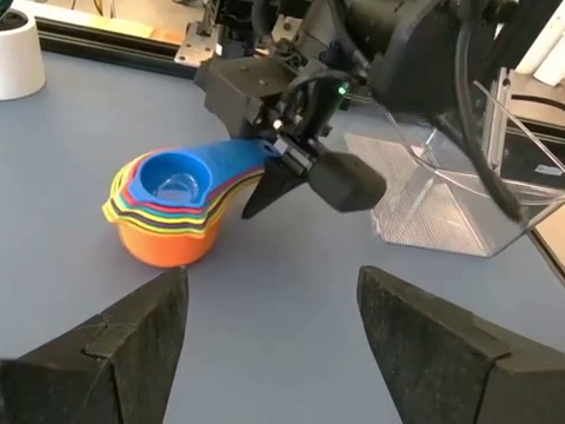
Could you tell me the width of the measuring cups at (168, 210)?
74 mm.
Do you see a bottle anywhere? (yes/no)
No.
